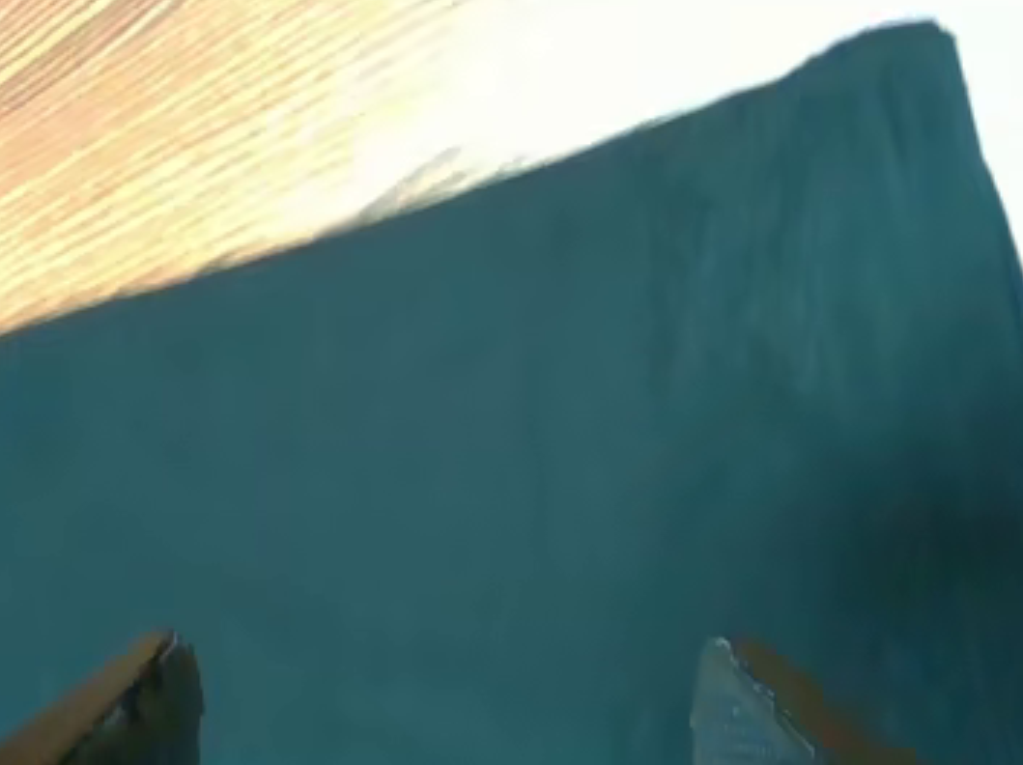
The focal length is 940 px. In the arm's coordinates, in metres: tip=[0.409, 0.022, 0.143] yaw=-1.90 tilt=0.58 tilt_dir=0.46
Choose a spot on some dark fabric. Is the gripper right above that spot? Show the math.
Dark fabric: at (621, 412)
Going straight down, the gripper lands at: (703, 465)
Gap right in the picture ≈ -0.021 m
Gap up in the picture ≈ 0.012 m
Picture right, in the arm's axes = (cos(yaw), sin(yaw)) = (cos(-1.90), sin(-1.90)) = (-0.323, -0.946)
Picture up, in the arm's axes = (-sin(yaw), cos(yaw)) = (0.946, -0.323)
Move = gap right × picture right + gap up × picture up = -0.021 × (-0.323, -0.946) + 0.012 × (0.946, -0.323) = (0.018, 0.016) m
Target = tip + move = (0.409, 0.022) + (0.018, 0.016) = (0.427, 0.038) m
Distance to move = √(0.018² + 0.016²) = 0.024 m
Lined up (within 0.02 m)? 0.024 ≥ 0.02, so no
